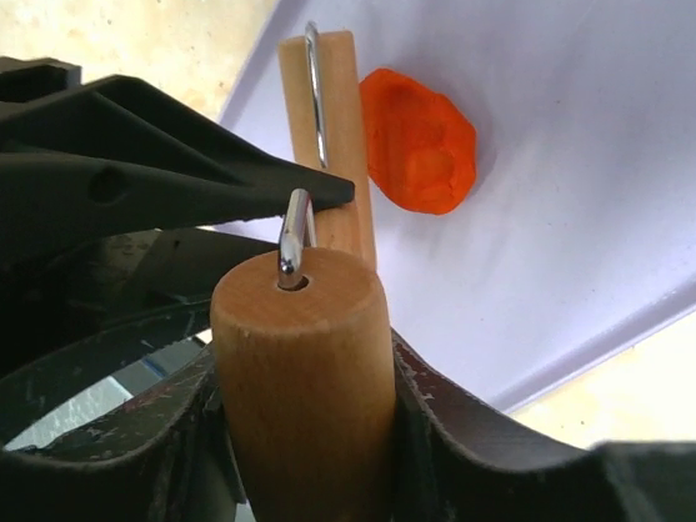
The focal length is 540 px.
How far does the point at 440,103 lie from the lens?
0.778 ft

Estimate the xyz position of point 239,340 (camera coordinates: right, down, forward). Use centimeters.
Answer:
(-1.8, 1.3, 8.6)

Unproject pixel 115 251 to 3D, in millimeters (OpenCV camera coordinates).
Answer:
(-67, -3, 153)

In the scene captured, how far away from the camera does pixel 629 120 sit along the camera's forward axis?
0.682 ft

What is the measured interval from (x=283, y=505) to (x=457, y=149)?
178 mm

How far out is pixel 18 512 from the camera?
0.039 metres

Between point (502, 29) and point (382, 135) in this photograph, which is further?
point (382, 135)

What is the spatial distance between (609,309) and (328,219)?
14.4cm

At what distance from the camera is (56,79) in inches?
5.70

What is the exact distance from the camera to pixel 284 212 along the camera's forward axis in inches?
5.85

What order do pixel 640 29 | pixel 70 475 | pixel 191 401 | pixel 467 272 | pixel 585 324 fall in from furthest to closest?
pixel 467 272
pixel 585 324
pixel 640 29
pixel 191 401
pixel 70 475

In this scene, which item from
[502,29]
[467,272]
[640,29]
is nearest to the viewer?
[640,29]

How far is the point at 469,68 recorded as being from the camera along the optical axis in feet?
0.760

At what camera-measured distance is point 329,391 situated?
8.7 cm

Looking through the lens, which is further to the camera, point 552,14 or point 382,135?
point 382,135

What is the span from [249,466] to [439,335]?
20.8 cm

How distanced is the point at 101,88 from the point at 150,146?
0.022 meters

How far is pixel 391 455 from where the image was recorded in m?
0.100

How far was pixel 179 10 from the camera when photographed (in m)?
0.307

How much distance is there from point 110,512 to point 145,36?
1.116ft

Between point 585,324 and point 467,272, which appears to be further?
point 467,272

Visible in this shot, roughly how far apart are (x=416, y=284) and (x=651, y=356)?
0.365ft

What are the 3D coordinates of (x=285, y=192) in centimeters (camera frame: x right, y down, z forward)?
(-1.7, -1.9, 14.9)
